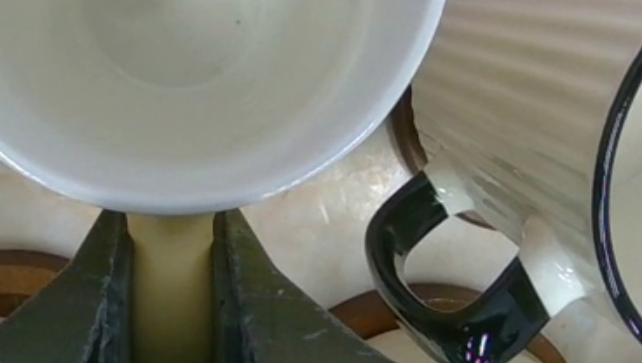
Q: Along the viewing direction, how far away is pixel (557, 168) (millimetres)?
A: About 144 mm from the camera.
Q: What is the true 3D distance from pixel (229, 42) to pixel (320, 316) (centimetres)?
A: Best guess: 7.4 cm.
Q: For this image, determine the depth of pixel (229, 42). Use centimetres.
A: Maybe 14.9 cm.
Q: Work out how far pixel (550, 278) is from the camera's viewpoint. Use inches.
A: Approximately 6.0 in.
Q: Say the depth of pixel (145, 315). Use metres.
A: Roughly 0.115 m.
